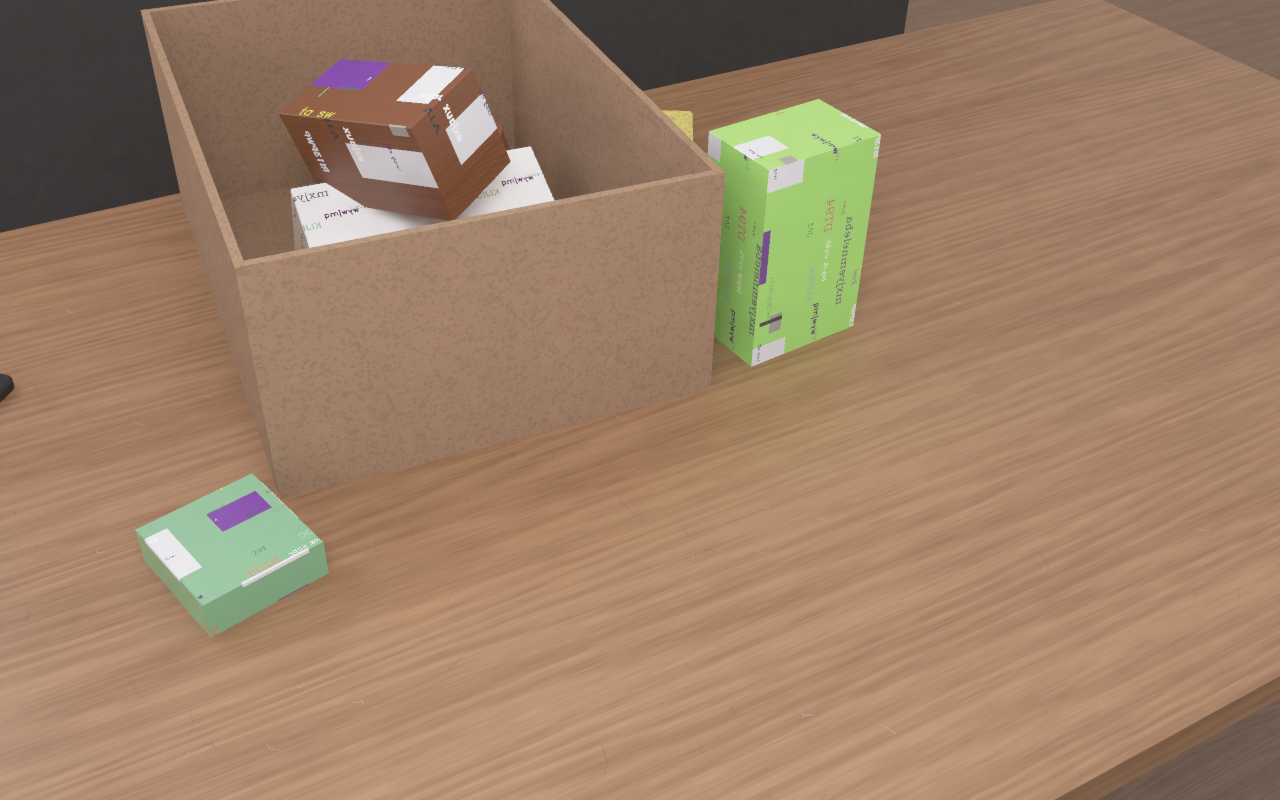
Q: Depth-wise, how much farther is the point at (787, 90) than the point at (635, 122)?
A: Along the depth axis, the point at (787, 90) lies beyond the point at (635, 122) by 15.7 inches.
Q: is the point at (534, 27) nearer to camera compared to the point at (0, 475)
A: No.
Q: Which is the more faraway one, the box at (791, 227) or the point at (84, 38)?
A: Of the two, the box at (791, 227) and the point at (84, 38), the farther is the point at (84, 38).
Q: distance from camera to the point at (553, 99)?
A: Relative to the camera, the point at (553, 99) sits at a depth of 42.0 inches.
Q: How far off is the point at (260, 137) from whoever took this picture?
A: The distance from the camera to the point at (260, 137) is 43.1 inches.
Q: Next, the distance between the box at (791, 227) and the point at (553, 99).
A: The direct distance between the box at (791, 227) and the point at (553, 99) works out to 11.1 inches.
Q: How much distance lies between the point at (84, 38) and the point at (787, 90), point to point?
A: Between the point at (84, 38) and the point at (787, 90), the distance is 28.1 inches.
